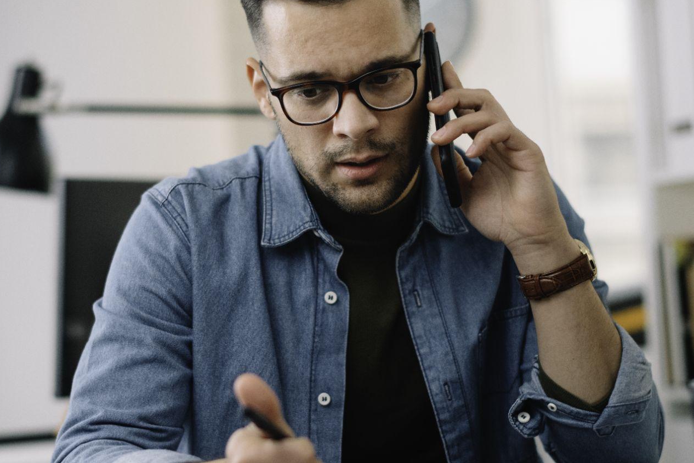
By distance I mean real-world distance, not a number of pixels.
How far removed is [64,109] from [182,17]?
1.54 metres

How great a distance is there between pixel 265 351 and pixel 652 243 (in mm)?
1359

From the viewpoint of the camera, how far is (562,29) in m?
4.14

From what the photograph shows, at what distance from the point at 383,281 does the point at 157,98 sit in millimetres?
2466

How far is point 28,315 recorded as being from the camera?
3.55 metres

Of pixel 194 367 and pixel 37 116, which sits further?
pixel 37 116

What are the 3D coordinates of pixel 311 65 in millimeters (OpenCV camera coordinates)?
(-41, -192, 1231)

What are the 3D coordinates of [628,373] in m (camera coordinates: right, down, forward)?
(0.31, 0.16, 1.19)

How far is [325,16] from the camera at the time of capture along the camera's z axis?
124 centimetres

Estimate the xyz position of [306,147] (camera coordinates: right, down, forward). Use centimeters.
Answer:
(-5, -10, 128)

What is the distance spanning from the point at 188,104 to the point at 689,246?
194 cm

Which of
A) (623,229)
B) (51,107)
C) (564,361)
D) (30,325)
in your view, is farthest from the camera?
(623,229)

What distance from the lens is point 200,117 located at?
383 centimetres

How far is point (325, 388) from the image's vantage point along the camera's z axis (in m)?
1.28

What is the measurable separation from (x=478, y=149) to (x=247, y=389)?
536 mm

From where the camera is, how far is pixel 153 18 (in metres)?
3.68

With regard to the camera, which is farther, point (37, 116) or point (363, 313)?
point (37, 116)

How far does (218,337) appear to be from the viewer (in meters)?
1.25

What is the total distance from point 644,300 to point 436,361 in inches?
70.2

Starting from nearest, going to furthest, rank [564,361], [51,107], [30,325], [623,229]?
[564,361], [51,107], [30,325], [623,229]

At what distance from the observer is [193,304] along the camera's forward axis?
4.09ft

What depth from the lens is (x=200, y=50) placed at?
3728 millimetres

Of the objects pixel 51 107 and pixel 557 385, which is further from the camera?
pixel 51 107
